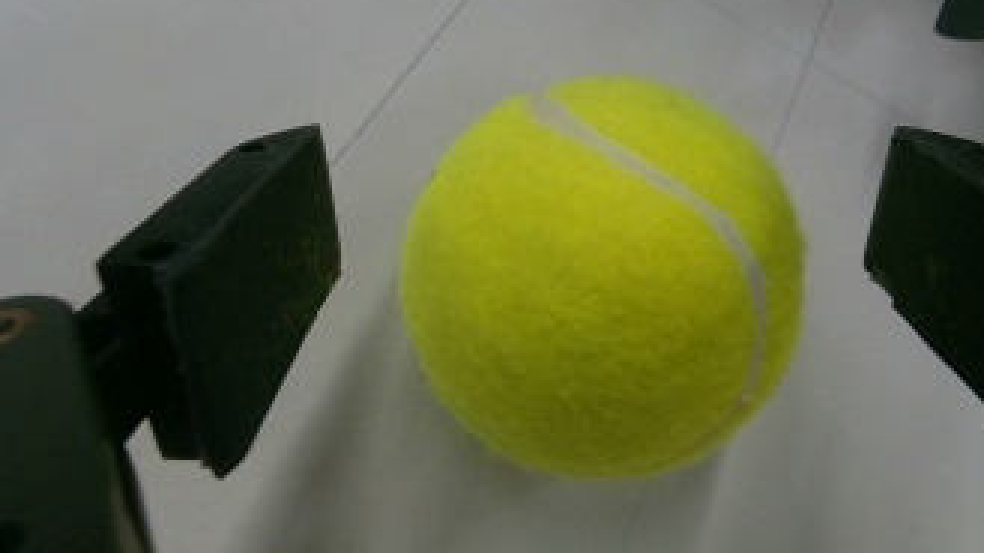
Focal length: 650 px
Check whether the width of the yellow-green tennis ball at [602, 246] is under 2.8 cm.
No
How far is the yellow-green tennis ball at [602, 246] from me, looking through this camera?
Approx. 82 mm
